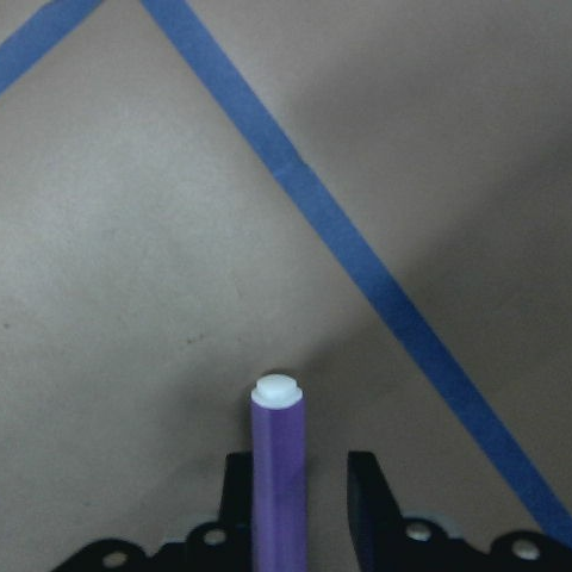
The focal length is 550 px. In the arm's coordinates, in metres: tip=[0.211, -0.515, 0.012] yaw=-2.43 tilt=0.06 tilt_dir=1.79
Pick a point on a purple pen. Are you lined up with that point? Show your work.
Purple pen: at (279, 535)
Going straight down, the gripper lands at: (299, 479)
Offset right in the image ≈ -0.006 m
Offset up in the image ≈ -0.017 m
Image right, in the arm's axes = (cos(yaw), sin(yaw)) = (cos(-2.43), sin(-2.43)) = (-0.757, -0.653)
Image up, in the arm's axes = (-sin(yaw), cos(yaw)) = (0.653, -0.757)
Move = offset right * image right + offset up * image up = -0.006 * (-0.757, -0.653) + (-0.017) * (0.653, -0.757) = (-0.007, 0.017) m
Target = tip + move = (0.211, -0.515) + (-0.007, 0.017) = (0.204, -0.498) m
Distance to move = sqrt((-0.007)^2 + 0.017^2) = 0.018 m
Lined up (within 0.02 m)? 0.018 < 0.02, so yes
